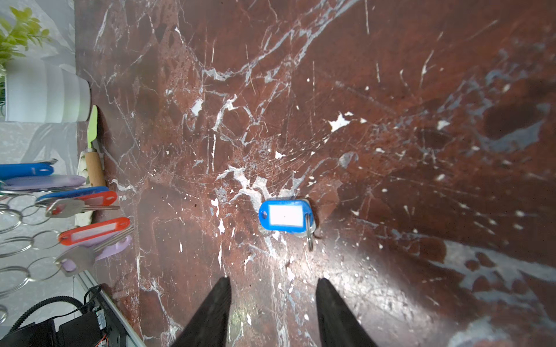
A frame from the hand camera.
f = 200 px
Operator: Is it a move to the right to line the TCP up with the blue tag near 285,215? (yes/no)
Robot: Yes
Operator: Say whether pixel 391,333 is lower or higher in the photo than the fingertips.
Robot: Lower
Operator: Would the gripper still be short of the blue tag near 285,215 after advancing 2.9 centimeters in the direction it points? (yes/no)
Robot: Yes
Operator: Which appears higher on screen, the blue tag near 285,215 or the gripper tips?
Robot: The blue tag near 285,215
